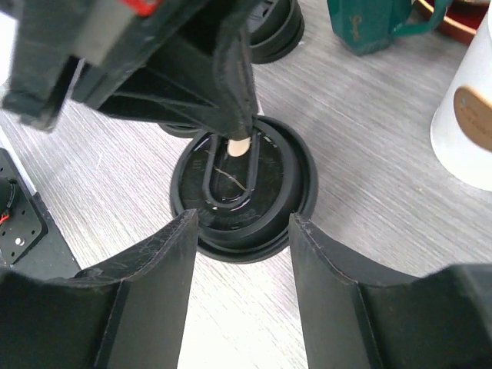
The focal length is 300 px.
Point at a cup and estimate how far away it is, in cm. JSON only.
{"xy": [462, 121], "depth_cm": 20.4}
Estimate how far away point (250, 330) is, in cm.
27.8
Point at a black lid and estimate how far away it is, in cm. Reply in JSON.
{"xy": [244, 196], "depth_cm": 15.4}
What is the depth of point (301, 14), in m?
0.352
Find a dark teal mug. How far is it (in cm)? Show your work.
Position in the image: (367, 24)
Endpoints: (332, 27), (435, 27)
Size in the image = 435 − 332 = 103 px
Real size ≈ 8.9 cm
Distance = focal length × real size ÷ size in the image = 300 × 8.9 ÷ 103 = 25.9 cm
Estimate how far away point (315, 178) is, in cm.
15.5
